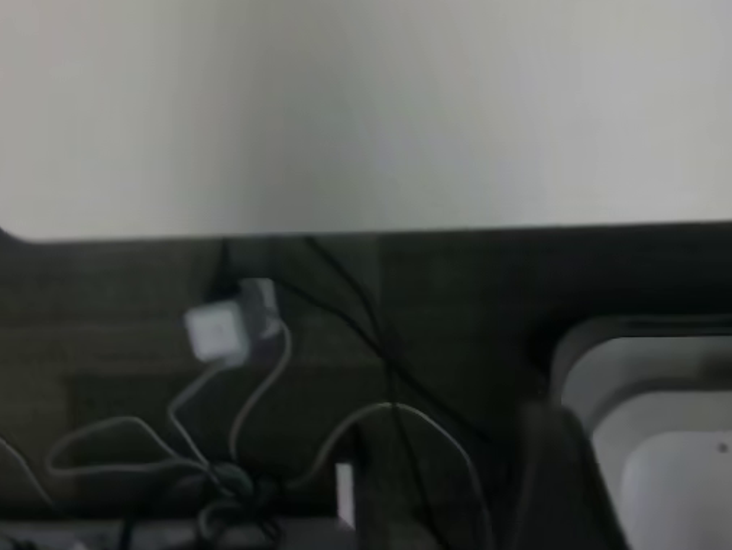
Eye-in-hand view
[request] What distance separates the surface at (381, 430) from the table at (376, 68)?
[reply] That's roughly 1.13 metres.
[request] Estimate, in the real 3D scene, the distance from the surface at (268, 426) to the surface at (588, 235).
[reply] Estimated: 0.64 metres.
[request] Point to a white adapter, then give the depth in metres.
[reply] (219, 330), 1.33 metres
